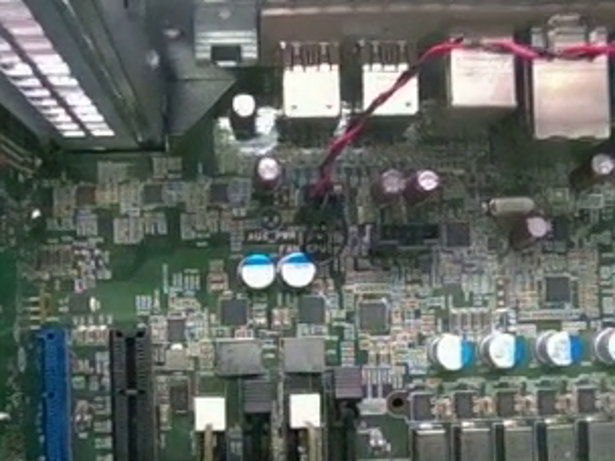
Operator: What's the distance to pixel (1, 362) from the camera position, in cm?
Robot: Approx. 14.8cm
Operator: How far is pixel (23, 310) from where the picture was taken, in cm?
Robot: Approx. 16.2cm
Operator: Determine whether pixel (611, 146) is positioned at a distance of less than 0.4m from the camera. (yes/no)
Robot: Yes
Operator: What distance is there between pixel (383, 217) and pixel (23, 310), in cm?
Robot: Approx. 8.7cm
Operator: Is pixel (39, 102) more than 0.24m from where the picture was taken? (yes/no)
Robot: No
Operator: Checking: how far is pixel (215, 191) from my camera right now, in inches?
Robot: Approx. 7.7in
